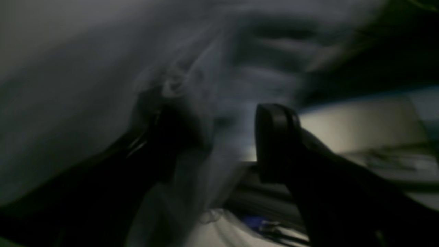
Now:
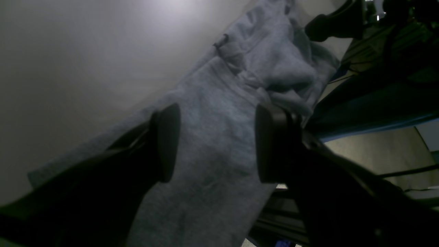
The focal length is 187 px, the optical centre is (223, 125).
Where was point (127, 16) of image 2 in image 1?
out of view
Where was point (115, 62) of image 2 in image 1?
out of view
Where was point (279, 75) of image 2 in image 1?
[259, 14]
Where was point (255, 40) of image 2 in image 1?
out of view
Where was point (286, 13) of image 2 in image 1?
out of view
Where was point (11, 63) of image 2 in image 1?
out of view
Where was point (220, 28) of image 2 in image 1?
out of view
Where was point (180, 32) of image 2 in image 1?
out of view
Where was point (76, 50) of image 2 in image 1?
out of view
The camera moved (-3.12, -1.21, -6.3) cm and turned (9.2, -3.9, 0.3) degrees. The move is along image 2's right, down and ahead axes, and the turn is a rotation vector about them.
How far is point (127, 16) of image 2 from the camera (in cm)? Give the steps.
Same point in image 1: out of view, so can't triangulate
Depth ≈ 22.6 cm
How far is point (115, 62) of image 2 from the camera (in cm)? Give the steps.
Same point in image 1: out of view, so can't triangulate
Depth ≈ 20.7 cm
